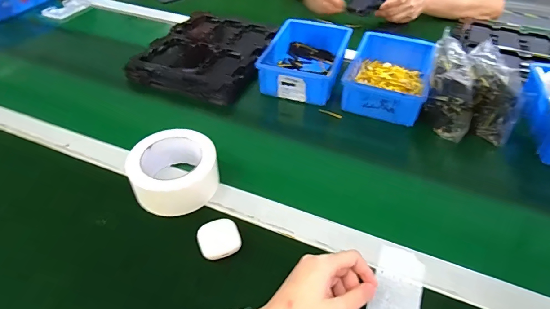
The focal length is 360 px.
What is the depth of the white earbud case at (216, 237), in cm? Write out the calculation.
Edges: (198, 246), (239, 232)
Physical span: about 5.2 cm
Apparent span = sqrt((239 - 198)^2 + (246 - 232)^2) = 43 px
Distance from the camera = focal length * physical span / apparent span = 360 * 5.2 / 43 = 43.5 cm
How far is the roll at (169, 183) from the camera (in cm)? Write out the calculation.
Edges: (124, 172), (219, 172)
Physical span: about 12.5 cm
Apparent span = 219 - 124 = 95 px
Distance from the camera = focal length * physical span / apparent span = 360 * 12.5 / 95 = 47.4 cm
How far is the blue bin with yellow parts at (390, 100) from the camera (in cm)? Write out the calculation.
Edges: (342, 75), (428, 94)
Physical span: about 16.3 cm
Apparent span = sqrt((428 - 342)^2 + (94 - 75)^2) = 88 px
Distance from the camera = focal length * physical span / apparent span = 360 * 16.3 / 88 = 66.7 cm
